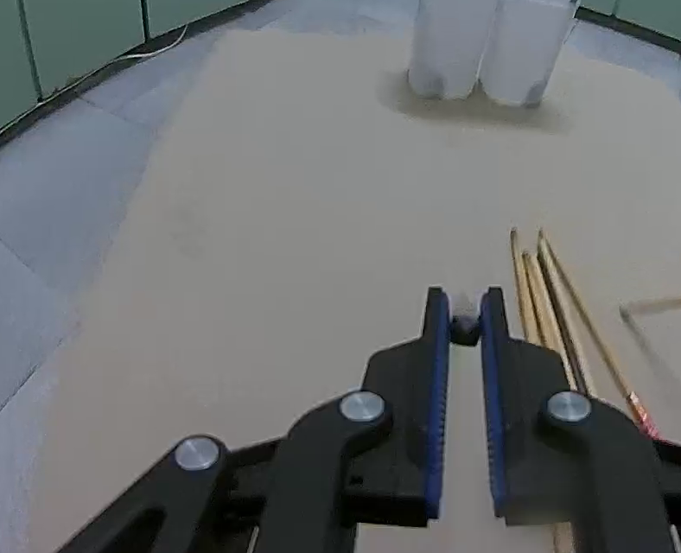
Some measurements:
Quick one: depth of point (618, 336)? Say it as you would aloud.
thirty-two centimetres
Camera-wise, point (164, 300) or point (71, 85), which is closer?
point (164, 300)
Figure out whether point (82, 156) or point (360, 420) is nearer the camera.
point (360, 420)
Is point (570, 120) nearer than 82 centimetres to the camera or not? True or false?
true
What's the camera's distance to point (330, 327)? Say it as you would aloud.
thirty-three centimetres
